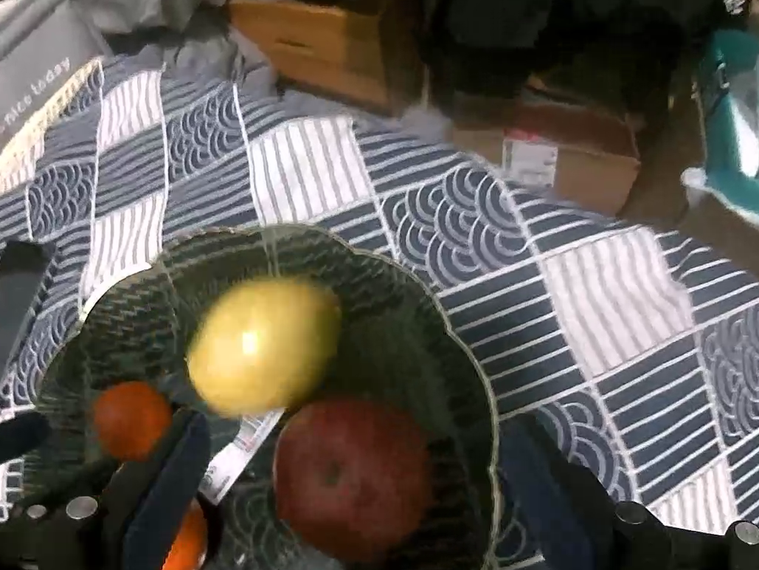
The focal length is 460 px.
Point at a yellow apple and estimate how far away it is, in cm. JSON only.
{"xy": [263, 346], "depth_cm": 20.0}
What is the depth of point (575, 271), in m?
0.22
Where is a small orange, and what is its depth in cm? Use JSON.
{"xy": [133, 413], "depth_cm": 21.1}
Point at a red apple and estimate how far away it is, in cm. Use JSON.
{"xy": [354, 490], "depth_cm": 16.0}
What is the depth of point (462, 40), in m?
0.41
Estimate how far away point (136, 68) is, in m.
0.36
